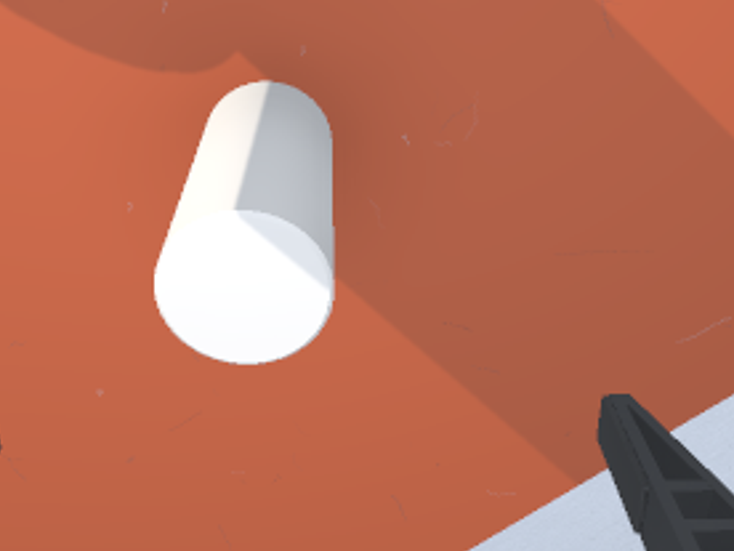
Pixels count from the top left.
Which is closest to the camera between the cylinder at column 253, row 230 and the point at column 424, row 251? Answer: cylinder at column 253, row 230
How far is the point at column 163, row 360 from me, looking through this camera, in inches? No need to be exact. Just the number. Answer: 10
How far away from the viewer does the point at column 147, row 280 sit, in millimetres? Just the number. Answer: 237
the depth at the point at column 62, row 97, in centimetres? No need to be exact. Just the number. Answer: 21
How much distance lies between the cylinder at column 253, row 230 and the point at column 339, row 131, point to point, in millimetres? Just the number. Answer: 77
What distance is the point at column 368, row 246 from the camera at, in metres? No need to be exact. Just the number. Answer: 0.23
